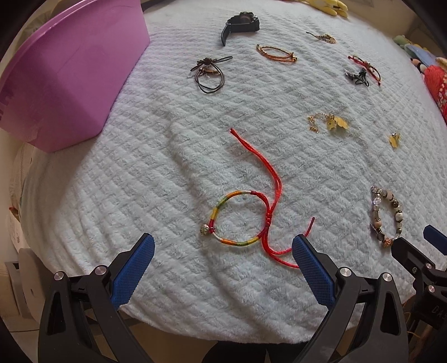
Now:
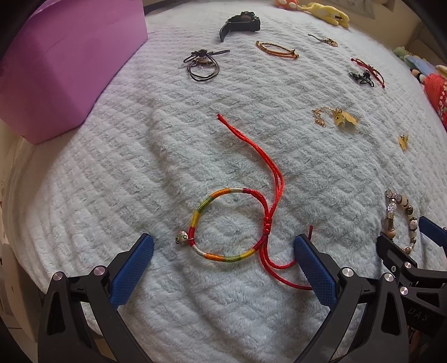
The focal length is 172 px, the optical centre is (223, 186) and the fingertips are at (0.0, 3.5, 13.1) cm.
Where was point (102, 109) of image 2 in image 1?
[118, 119]
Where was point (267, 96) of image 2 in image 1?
[268, 108]
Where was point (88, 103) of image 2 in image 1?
[104, 113]
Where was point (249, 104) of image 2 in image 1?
[253, 116]
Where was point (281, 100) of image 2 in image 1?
[280, 110]
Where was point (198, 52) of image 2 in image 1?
[203, 61]
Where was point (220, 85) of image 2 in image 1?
[227, 97]
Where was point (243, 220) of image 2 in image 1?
[249, 215]
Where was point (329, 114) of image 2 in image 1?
[323, 119]
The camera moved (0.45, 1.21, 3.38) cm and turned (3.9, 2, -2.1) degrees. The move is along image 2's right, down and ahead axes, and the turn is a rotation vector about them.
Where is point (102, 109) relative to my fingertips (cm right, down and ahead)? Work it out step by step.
In image 1: (118, 119)
Lens distortion: too large to triangulate
Estimated depth ~ 16.0 cm
Right of the camera ~ -15.4 cm
Down from the camera ~ -9.8 cm
Offset = (right, down, depth) - fingertips = (-15.4, -9.8, 16.0) - (0.0, 3.5, 13.1) = (-15.4, -13.3, 2.9) cm
Would closing now pinch that exact spot? no
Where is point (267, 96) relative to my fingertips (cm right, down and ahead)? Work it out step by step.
In image 1: (268, 108)
Lens distortion: significant, but it mostly cancels in the depth
Corrected for the turn = (268, 108) rotated by (-3.9, -2, 2.1) degrees = (263, 124)
Shift in y = 124 - 96 = 28 px
Pixels from centre = 124 - 186 = -62 px
Depth = (focal length * move down - pixels from centre * move ahead) / shift = (172 * 1.21 - (-62) * 3.38) / 28 = (208.12 - (-209.56)) / 28 = 417.68 / 28 = 14.9 cm
Right of the camera ~ 4.3 cm
Down from the camera ~ -8.9 cm
Offset = (right, down, depth) - fingertips = (4.3, -8.9, 14.9) - (0.0, 3.5, 13.1) = (4.3, -12.4, 1.8) cm
Would closing now pinch that exact spot? no
